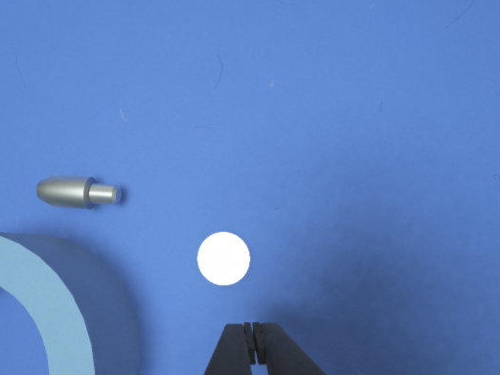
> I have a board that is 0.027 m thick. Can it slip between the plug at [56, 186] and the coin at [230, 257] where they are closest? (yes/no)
Yes.
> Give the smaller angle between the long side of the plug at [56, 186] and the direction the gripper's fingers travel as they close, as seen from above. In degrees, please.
6
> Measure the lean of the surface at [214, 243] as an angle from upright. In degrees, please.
90
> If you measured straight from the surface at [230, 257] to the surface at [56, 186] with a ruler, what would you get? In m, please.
0.087
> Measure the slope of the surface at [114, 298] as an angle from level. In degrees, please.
90
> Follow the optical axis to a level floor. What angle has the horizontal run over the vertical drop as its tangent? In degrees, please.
9
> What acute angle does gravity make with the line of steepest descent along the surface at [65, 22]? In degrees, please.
90
